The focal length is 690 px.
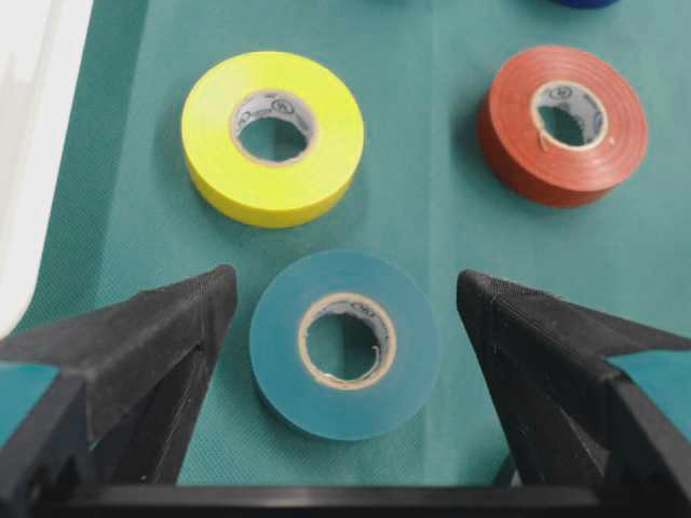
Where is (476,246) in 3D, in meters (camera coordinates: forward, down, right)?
(0.297, -0.004, 0.061)

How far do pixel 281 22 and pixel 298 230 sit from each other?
0.344ft

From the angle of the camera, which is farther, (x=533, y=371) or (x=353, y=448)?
(x=353, y=448)

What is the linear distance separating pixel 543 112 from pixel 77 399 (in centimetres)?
28.1

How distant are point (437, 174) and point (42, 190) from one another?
0.535 ft

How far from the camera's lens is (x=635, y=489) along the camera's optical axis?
0.280 ft

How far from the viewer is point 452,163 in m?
0.309

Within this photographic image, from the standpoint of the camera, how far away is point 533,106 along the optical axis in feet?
0.997

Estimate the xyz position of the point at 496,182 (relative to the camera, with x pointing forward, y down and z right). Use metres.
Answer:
(0.309, -0.032, 0.073)

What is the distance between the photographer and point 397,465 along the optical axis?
0.849 feet

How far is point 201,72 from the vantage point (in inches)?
11.96

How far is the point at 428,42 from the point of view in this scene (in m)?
0.330

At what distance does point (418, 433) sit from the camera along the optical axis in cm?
26.4

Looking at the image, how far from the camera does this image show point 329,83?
0.950ft

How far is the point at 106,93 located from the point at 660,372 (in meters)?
0.259

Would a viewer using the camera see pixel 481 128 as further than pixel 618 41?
No

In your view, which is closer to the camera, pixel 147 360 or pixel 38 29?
pixel 147 360

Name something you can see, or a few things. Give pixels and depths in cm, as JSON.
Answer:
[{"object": "yellow roll", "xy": [271, 136], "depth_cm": 29.9}, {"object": "teal roll", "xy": [342, 342], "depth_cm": 27.2}]
